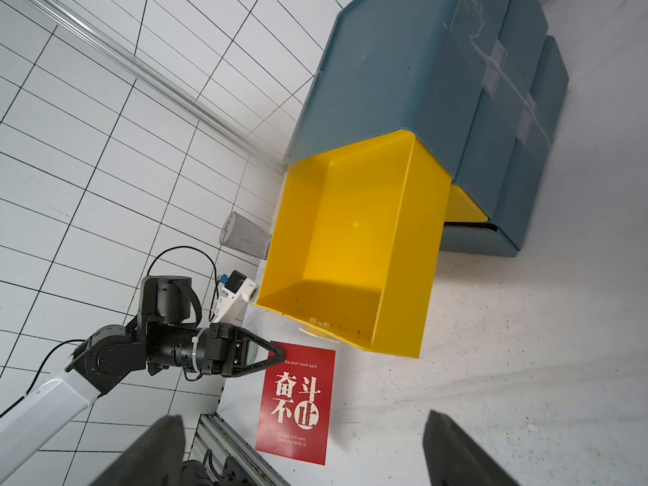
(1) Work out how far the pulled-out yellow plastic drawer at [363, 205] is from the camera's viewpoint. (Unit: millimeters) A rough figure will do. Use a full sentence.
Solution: The camera sees the pulled-out yellow plastic drawer at a depth of 327 millimeters.
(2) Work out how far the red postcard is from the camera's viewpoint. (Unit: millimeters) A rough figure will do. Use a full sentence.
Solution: The camera sees the red postcard at a depth of 422 millimeters.
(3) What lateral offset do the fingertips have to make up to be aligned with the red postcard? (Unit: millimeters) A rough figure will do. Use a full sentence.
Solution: The TCP must translate sideways to align with the red postcard, by 15 millimeters to the left.
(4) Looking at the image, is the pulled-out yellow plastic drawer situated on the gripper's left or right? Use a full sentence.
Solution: To bring the tool in line with the pulled-out yellow plastic drawer, nudge it right.
